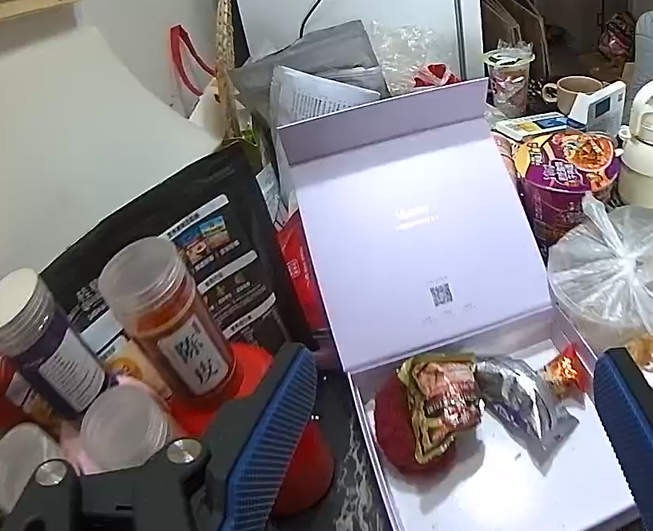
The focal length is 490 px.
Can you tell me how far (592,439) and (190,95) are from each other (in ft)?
2.666

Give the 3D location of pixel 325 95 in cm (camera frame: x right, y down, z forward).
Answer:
(-0.6, -20.0, 56.4)

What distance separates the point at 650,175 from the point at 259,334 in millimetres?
514

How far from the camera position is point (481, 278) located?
466mm

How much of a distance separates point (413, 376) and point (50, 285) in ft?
1.034

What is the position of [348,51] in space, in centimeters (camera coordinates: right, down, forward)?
(1.8, -25.9, 56.4)

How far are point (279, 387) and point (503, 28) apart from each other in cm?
106.9

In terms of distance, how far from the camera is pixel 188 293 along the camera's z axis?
30.7 centimetres

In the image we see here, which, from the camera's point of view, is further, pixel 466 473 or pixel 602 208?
pixel 602 208

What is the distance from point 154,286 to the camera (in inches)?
11.26

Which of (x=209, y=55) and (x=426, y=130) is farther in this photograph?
(x=209, y=55)

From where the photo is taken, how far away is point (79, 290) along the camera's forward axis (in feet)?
1.182

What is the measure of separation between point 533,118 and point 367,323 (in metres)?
0.537

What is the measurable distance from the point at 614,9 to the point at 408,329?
2.993m

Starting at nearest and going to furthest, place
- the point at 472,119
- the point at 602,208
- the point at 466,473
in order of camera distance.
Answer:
the point at 466,473
the point at 602,208
the point at 472,119

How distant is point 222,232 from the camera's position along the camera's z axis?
1.339 ft

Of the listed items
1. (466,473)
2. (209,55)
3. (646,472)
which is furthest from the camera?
(209,55)

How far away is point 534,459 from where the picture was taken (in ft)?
1.306

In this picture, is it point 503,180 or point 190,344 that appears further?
point 503,180

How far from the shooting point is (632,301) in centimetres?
38.6

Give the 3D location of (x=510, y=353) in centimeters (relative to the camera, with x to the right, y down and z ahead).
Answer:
(19.0, 9.5, 48.7)

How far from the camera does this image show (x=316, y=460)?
0.413 metres

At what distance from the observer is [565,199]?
0.520 m
